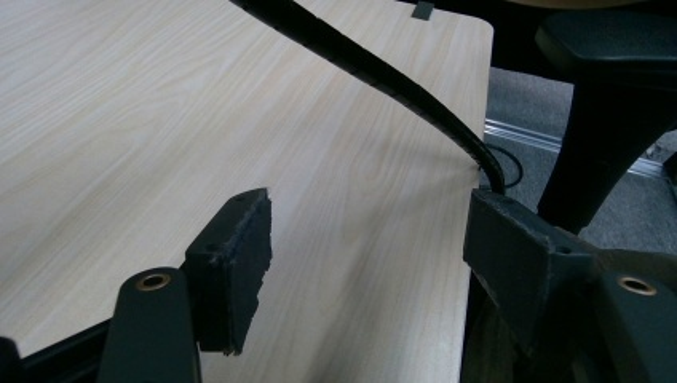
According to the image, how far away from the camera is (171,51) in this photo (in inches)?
12.43

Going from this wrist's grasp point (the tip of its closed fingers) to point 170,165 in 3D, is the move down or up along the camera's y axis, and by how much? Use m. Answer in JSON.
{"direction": "up", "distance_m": 0.025}

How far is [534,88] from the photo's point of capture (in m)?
1.462

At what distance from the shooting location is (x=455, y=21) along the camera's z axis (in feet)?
1.310

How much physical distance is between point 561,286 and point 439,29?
0.378 meters

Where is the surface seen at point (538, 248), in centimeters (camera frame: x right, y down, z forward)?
(4.2, 1.2, 7.2)

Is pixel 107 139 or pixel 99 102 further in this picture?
pixel 99 102

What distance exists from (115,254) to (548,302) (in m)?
0.198

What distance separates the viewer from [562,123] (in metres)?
1.321

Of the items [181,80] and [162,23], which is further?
[162,23]

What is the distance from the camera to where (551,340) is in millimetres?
71

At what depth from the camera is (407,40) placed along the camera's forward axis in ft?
1.179

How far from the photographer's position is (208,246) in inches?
2.87

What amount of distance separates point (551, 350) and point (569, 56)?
0.922 feet

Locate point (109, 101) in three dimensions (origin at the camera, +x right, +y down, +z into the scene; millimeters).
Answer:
(-176, -70, 265)

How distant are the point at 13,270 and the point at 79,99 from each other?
0.478ft

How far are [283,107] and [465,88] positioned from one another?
163mm

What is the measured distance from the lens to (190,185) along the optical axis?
217 millimetres

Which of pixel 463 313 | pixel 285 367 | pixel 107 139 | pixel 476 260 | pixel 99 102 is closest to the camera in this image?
pixel 476 260

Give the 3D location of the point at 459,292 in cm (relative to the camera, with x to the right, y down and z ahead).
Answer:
(6.4, 5.3, 18.3)

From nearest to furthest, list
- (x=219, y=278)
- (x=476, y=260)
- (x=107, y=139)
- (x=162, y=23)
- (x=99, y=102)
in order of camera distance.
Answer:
(x=219, y=278) → (x=476, y=260) → (x=107, y=139) → (x=99, y=102) → (x=162, y=23)

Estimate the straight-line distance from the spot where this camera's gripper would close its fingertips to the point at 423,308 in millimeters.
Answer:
88

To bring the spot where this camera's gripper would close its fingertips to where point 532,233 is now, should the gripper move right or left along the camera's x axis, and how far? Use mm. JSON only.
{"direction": "right", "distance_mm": 33}

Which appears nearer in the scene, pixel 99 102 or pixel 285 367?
pixel 285 367

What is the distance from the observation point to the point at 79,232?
191mm

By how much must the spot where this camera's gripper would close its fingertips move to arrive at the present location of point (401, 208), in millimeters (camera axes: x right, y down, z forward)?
(30, 3, 103)

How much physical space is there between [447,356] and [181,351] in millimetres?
144
